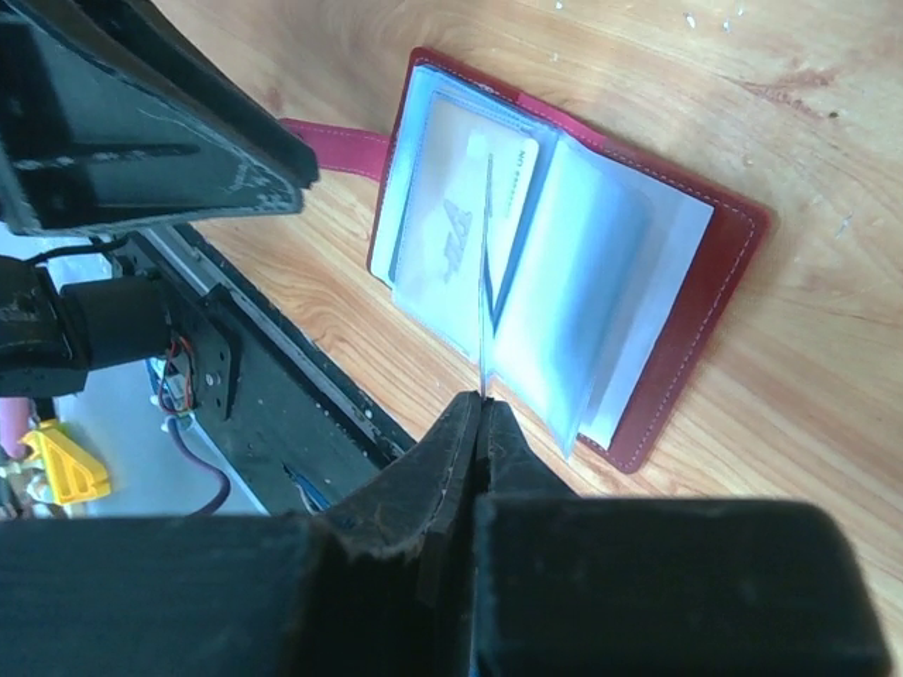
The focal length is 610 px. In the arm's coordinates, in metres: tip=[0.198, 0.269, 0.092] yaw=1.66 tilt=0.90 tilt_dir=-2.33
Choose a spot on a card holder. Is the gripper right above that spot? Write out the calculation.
Card holder: pixel (629, 240)
Spot straight below the gripper: (625, 349)
Gap right in the image ~ 0.002 m
Gap up in the image ~ 0.036 m
Image right, in the arm's axes = (cos(yaw), sin(yaw)) = (cos(1.66), sin(1.66)) = (-0.089, 0.996)
Image up, in the arm's axes = (-sin(yaw), cos(yaw)) = (-0.996, -0.089)
Move = gap right * image right + gap up * image up = 0.002 * (-0.089, 0.996) + 0.036 * (-0.996, -0.089) = (-0.036, -0.001) m
New position = tip + move = (0.198, 0.269) + (-0.036, -0.001) = (0.162, 0.268) m
Length of the move = sqrt((-0.036)**2 + (-0.001)**2) = 0.036 m
Lined up (within 0.02 m)? 0.036 >= 0.02, so no
